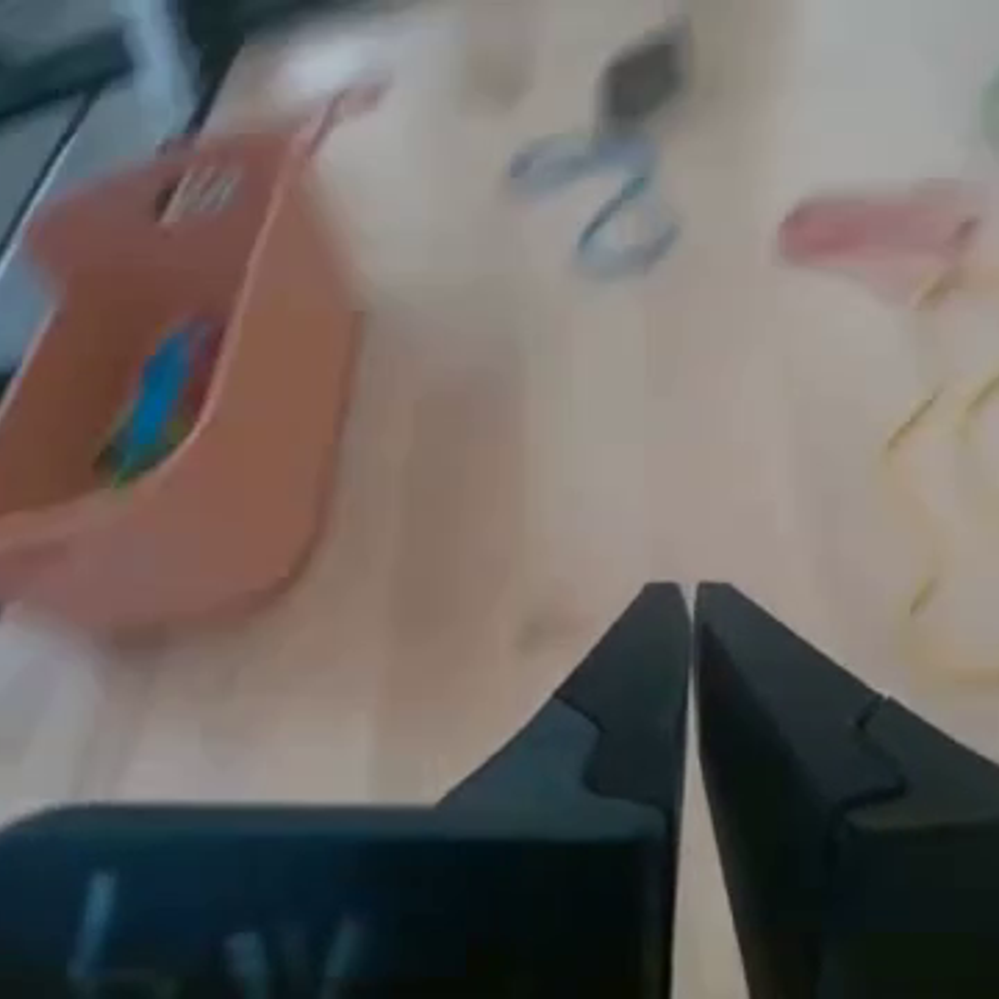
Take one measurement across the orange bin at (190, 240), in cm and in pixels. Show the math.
True size ~ 19.4 cm
Edges: (36, 609), (310, 158)
Size in pixels = sqrt((310 - 36)**2 + (609 - 158)**2) = 528 px
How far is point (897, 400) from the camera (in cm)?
29.1
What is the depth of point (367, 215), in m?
0.461
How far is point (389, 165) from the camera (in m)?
0.484
